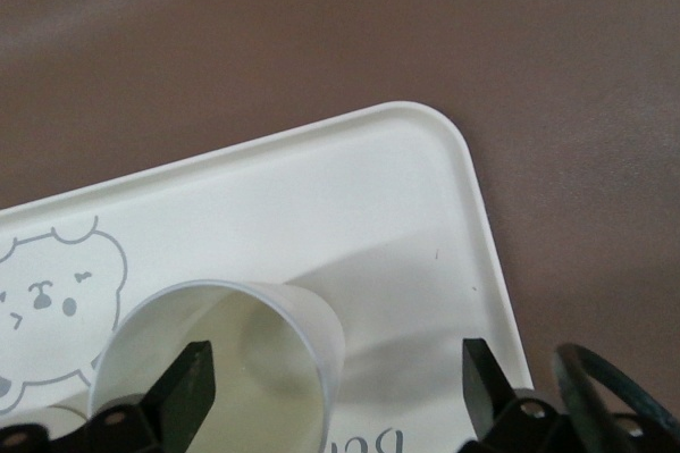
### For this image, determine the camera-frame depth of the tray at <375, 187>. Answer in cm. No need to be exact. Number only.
21

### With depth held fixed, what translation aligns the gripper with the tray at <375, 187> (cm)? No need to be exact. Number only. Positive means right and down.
[+2, -5]

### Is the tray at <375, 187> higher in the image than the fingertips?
yes

